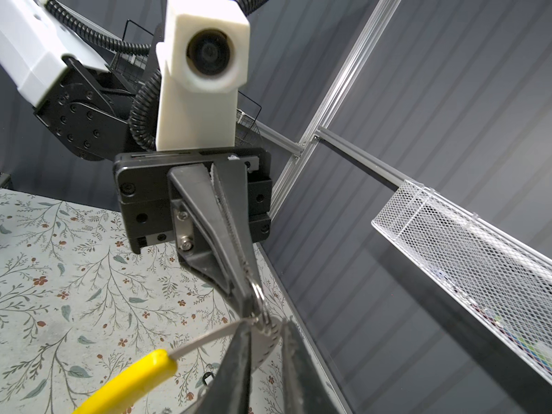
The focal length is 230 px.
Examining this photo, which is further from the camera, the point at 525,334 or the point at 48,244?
the point at 48,244

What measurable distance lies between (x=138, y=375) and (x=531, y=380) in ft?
1.862

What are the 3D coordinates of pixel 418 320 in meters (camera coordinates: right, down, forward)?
(0.299, 0.223, 0.504)

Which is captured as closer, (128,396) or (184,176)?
(128,396)

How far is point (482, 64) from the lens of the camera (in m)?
0.513

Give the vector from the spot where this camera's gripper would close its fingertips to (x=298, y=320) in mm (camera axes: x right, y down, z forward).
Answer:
(67, 261, 591)

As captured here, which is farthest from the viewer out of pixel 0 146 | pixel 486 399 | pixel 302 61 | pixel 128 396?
pixel 302 61

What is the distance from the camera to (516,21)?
485 mm

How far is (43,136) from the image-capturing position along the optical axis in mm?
531

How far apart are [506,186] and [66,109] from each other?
65.5cm

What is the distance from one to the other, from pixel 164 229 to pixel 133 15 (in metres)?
0.597

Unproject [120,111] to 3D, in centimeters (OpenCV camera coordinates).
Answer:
(-13.8, -8.0, 20.0)

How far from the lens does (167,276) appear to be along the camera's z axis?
1.819ft

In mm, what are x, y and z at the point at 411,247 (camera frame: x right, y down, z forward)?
(248, 69, 436)

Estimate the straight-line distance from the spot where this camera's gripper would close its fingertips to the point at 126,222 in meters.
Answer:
0.107

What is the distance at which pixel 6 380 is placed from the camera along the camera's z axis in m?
0.286

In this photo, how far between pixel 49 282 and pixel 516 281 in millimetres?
765

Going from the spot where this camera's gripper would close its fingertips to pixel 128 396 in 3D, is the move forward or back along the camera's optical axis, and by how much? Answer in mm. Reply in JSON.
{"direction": "back", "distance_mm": 18}

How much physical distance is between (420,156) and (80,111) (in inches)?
25.20

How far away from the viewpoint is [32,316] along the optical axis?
0.352 m

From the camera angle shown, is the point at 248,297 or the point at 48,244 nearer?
the point at 248,297

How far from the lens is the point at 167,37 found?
0.103 meters

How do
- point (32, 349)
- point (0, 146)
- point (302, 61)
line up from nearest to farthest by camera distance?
point (32, 349) → point (0, 146) → point (302, 61)

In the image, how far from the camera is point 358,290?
2.014 ft

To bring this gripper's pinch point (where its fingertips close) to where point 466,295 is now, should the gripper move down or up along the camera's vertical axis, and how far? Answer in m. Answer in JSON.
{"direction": "down", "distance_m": 0.079}

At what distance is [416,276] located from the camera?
52.3 centimetres

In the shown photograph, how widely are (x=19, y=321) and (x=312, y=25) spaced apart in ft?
2.901
